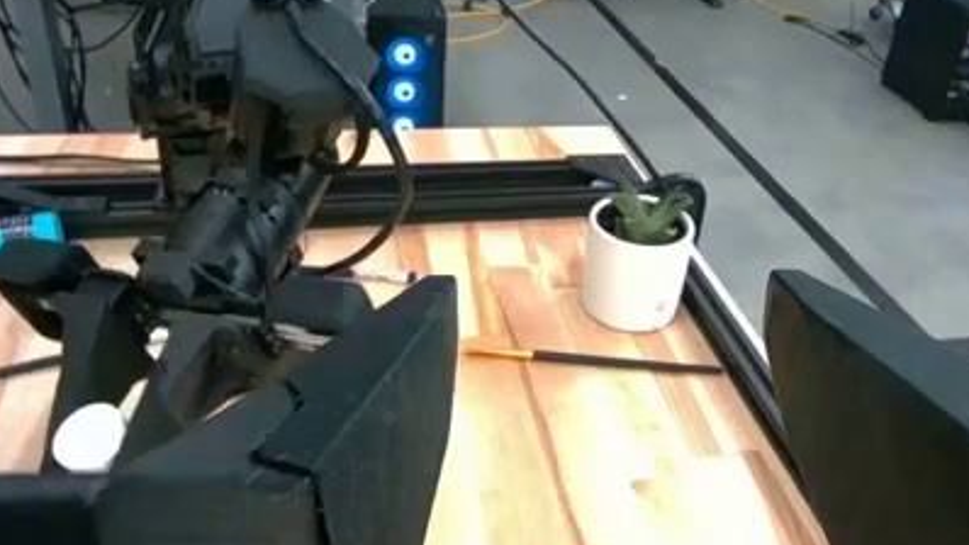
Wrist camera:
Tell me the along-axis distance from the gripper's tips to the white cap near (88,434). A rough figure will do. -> ~7 inches
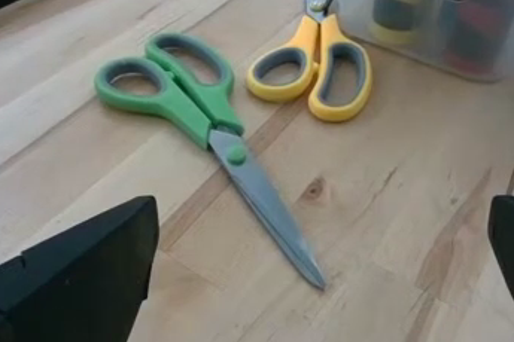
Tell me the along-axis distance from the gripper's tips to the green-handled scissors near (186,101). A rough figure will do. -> ~7 inches
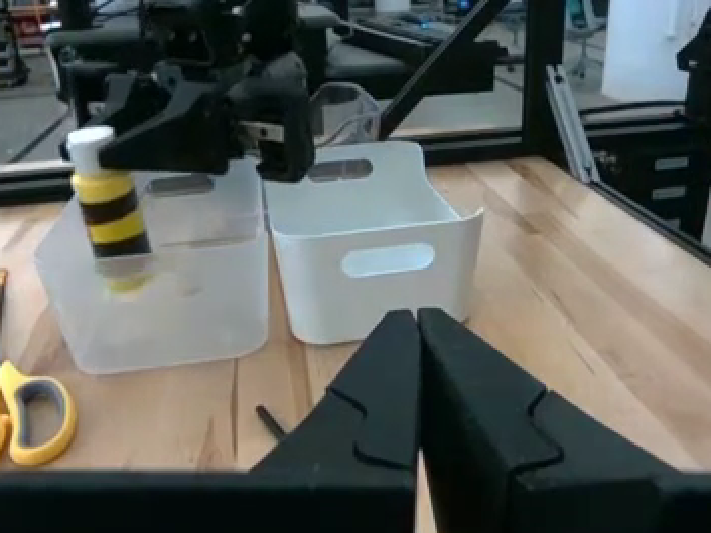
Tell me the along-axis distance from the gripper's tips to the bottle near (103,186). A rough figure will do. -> ~10 inches
